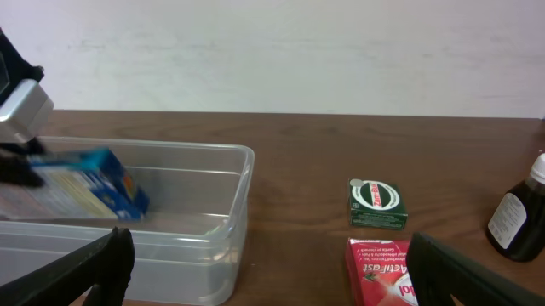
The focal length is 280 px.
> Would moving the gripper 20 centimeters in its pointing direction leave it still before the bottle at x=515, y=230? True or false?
False
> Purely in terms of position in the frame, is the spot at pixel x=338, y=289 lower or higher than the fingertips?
Lower.
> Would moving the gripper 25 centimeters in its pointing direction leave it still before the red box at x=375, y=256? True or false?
False
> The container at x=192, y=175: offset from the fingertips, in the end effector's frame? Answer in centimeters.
8.9 centimeters to the left, 8.2 centimeters down and 19.9 centimeters forward.
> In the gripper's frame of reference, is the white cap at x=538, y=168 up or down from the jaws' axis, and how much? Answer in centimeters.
4.8 centimeters down.
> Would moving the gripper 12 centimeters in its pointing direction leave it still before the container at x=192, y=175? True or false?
True
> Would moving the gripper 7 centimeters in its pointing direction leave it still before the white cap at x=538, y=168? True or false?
True
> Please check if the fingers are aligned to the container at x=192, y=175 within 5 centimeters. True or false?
False
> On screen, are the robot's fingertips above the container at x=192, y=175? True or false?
False.
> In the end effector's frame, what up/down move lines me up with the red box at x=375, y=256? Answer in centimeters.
11.7 centimeters down.
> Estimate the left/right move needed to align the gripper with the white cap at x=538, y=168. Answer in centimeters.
24.7 centimeters to the right.
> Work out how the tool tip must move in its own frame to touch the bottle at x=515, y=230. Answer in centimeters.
24.3 centimeters to the right, 11.3 centimeters down and 14.5 centimeters forward.
